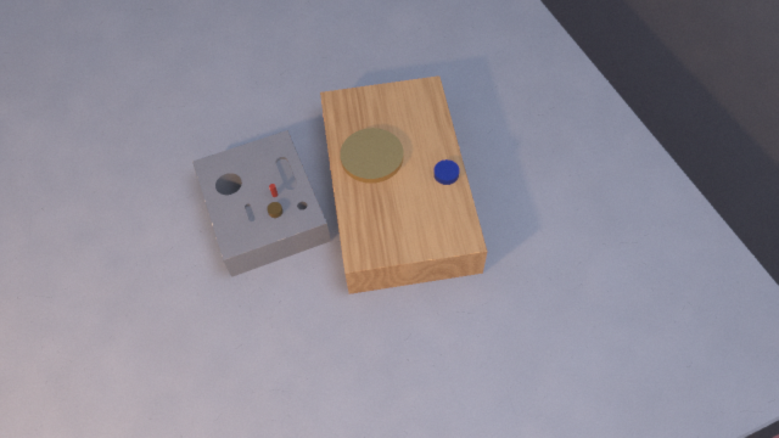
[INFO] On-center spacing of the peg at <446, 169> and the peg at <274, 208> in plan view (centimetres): 14.8
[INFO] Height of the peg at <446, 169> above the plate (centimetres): 0.7
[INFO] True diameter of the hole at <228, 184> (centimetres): 2.3
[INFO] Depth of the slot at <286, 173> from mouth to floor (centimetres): 0.3
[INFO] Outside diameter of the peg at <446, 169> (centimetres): 2.2
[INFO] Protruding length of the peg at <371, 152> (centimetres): 0.6
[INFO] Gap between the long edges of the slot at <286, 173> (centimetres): 1.1
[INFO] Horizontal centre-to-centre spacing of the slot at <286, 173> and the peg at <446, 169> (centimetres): 14.0
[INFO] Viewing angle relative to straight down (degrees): 32
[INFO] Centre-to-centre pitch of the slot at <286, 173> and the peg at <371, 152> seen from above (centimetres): 7.6
